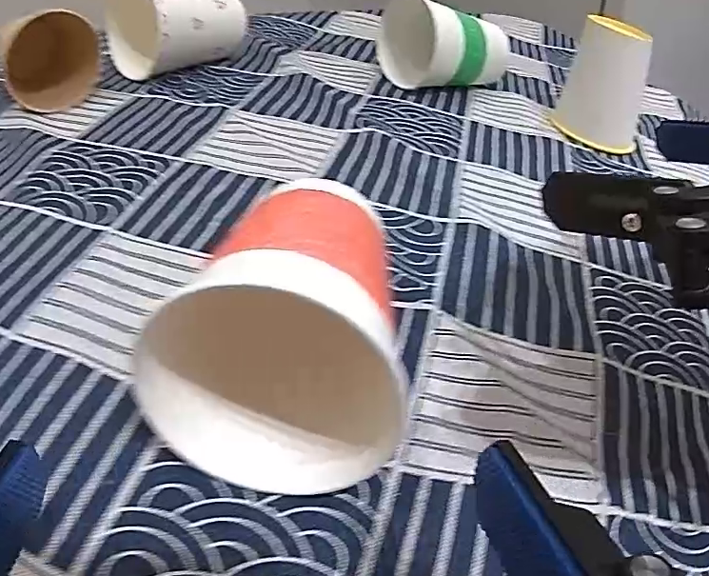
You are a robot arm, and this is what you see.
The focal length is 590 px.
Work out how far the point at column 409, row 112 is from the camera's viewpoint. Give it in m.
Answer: 0.396 meters
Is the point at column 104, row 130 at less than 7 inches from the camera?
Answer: No
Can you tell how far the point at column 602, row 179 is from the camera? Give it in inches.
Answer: 6.3 inches
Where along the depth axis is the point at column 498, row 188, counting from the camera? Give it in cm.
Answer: 33.3 centimeters
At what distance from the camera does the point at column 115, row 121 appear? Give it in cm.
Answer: 33.2 centimeters
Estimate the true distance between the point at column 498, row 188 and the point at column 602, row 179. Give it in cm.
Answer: 17.6 centimeters
